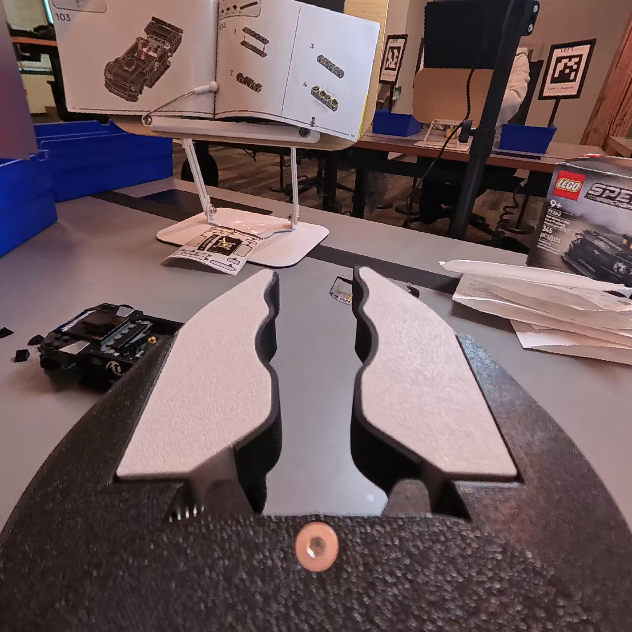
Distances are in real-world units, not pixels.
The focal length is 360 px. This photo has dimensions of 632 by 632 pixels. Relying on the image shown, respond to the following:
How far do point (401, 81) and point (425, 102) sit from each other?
3.137 metres

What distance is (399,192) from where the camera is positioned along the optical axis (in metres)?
3.436

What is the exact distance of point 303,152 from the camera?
1.951m

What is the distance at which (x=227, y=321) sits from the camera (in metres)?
0.100

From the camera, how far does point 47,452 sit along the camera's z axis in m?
0.230

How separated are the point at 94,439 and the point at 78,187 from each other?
0.741m

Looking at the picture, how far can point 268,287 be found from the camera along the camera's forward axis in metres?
0.115

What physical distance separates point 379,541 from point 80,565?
0.043 metres

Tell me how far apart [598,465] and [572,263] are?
0.291 metres

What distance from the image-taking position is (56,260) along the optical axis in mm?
442

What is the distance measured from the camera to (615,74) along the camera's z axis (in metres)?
1.844

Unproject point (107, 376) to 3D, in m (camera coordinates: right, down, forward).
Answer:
(-0.154, 0.043, 0.268)

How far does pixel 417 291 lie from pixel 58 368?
34.5 centimetres

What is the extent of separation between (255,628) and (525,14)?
0.626 meters

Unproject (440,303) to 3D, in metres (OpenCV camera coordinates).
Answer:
(0.141, -0.016, 0.403)

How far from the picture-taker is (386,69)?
2.585 metres

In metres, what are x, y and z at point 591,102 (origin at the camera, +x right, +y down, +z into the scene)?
(2.764, -2.149, 3.456)

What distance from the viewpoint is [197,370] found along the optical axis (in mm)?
84
